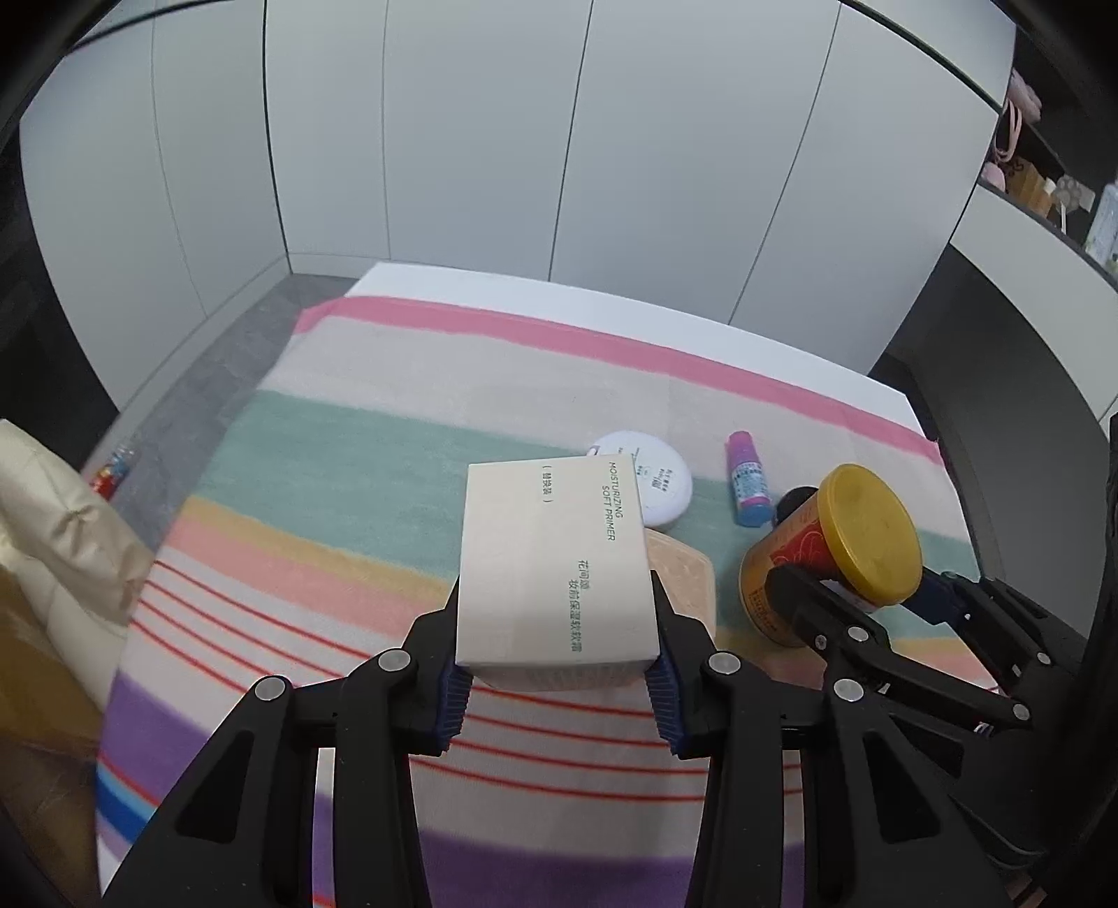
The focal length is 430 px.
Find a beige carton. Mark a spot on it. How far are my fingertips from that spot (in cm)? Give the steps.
Where the fingertips would meet: pixel (554, 583), depth ≈ 13.1 cm
Beige carton: pixel (553, 566), depth ≈ 9.2 cm
Forward = object depth - fingertip depth = 9.2 - 13.1 = -3.9 cm
Right of the fingertips ≈ 0.0 cm
Down from the fingertips ≈ -1.4 cm
Distance = √(forward² + right² + down²) = √((-3.9)² + 0.0² + (-1.4)²) = 4.1 cm
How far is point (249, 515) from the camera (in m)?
0.18
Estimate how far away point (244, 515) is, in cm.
17.8
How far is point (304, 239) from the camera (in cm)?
103.7
